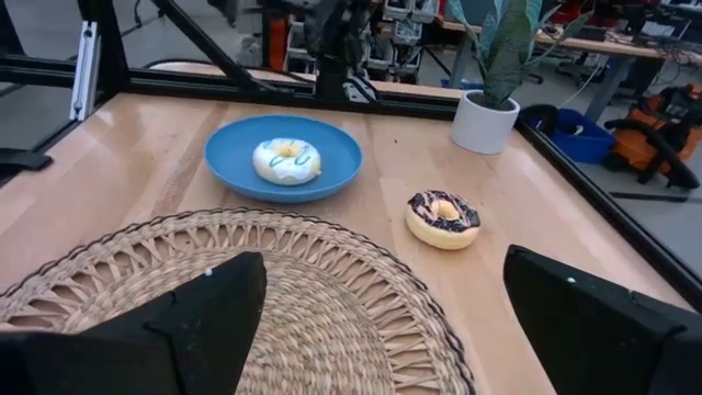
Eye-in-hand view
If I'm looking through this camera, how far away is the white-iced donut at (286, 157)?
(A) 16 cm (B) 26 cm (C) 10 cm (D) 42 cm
D

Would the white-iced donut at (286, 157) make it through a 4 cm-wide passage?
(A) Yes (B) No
B

